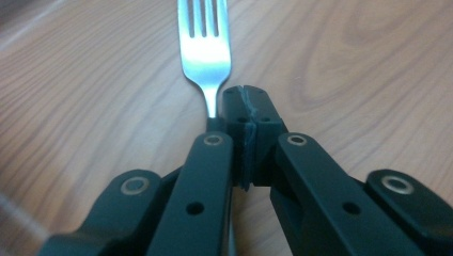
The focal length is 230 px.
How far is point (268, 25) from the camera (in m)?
0.118
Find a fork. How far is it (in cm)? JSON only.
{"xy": [206, 52], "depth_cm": 11.2}
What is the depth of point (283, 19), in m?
0.120
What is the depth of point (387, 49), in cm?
12.6
